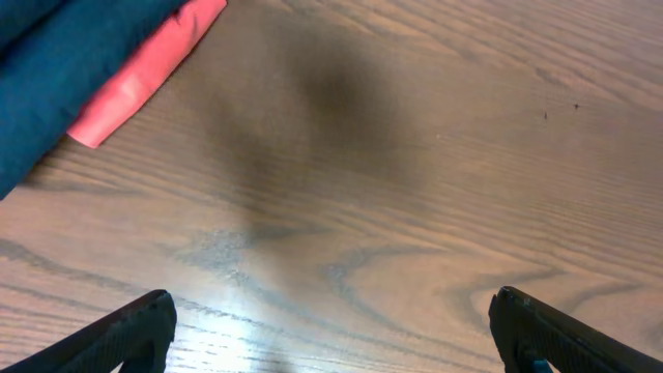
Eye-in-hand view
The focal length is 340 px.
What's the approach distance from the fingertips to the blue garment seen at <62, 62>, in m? 0.139
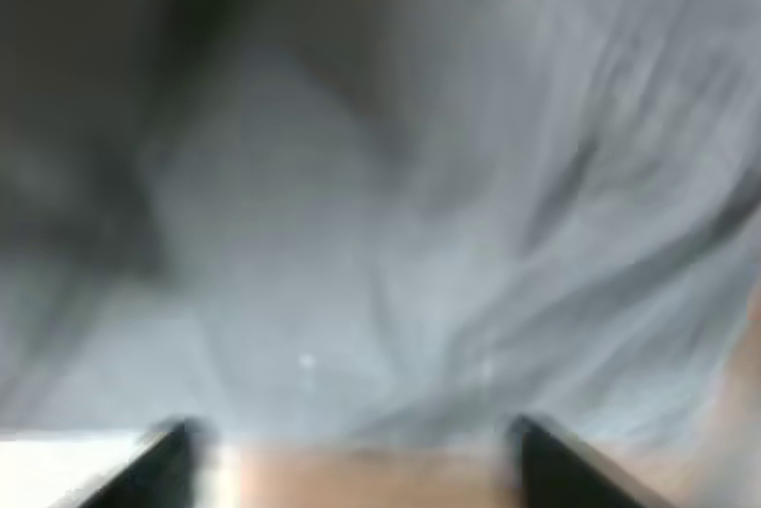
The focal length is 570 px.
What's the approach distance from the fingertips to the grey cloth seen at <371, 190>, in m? 0.110
